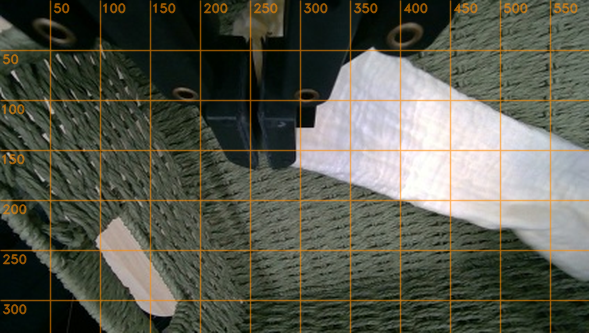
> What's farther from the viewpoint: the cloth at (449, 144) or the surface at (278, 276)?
The surface at (278, 276).
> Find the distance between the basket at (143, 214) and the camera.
About 19.4 centimetres.
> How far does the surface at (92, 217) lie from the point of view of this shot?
About 15.6 centimetres.
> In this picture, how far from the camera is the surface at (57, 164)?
About 14.4 centimetres.
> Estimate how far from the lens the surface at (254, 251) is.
About 27.5 centimetres.
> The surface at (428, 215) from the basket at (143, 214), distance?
About 21.0 centimetres.
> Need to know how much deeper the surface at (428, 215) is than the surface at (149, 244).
About 4.7 centimetres.
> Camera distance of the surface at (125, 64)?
About 20.0 centimetres.
